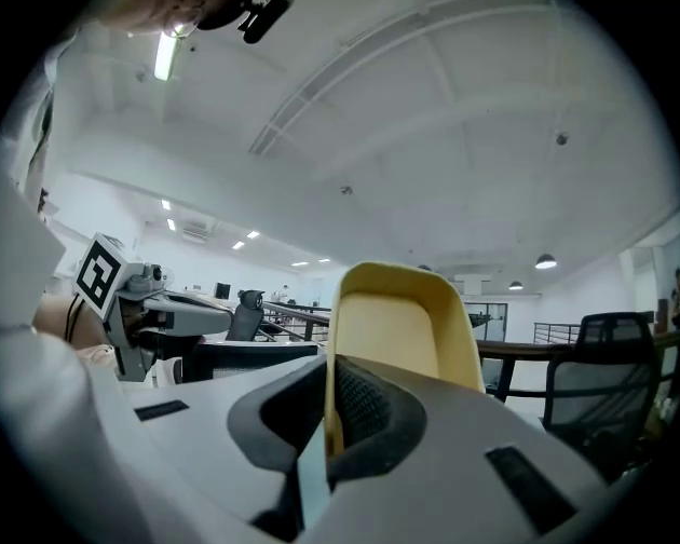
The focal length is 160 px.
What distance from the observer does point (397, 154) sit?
88.14 inches

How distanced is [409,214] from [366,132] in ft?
6.689

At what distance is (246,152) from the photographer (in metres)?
2.001

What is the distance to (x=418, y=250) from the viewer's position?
15.627 feet

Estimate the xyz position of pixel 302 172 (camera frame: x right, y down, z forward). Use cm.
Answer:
(-66.3, -180.0, 262.4)

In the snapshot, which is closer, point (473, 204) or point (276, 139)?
point (276, 139)

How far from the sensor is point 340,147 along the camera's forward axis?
2.235 meters

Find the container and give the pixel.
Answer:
[398,322]

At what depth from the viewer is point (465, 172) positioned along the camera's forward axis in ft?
7.129

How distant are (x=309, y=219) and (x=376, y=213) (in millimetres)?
1544

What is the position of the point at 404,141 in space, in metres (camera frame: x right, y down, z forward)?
(0.983, -1.982, 2.010)

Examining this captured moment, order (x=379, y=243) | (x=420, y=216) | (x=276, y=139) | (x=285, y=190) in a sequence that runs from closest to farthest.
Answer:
(x=276, y=139)
(x=285, y=190)
(x=420, y=216)
(x=379, y=243)

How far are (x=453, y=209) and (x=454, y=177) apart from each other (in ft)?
2.881

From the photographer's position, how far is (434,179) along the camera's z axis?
2.514 m

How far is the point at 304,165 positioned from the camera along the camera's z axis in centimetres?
252.9

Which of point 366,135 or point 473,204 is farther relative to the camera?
point 473,204

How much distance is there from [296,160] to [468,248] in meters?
5.022

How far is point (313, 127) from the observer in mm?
1941
